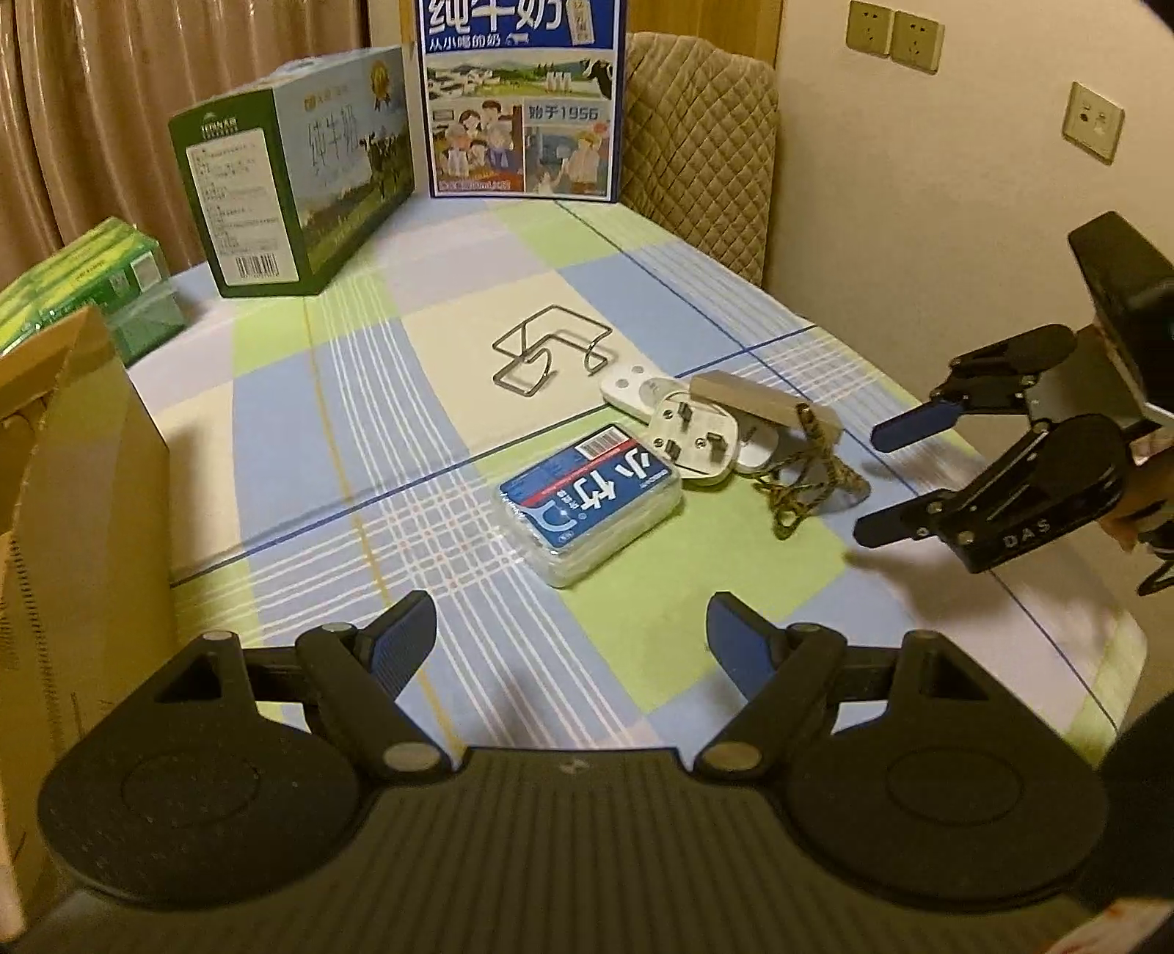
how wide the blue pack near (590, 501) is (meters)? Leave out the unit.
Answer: 0.059
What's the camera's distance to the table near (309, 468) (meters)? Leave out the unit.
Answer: 0.310
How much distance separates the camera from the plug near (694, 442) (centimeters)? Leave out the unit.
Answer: 29.4
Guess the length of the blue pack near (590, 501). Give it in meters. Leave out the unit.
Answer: 0.086
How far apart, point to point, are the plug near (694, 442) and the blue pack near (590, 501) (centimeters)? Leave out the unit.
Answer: 7.4
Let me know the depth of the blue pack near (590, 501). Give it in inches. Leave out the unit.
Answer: 10.2
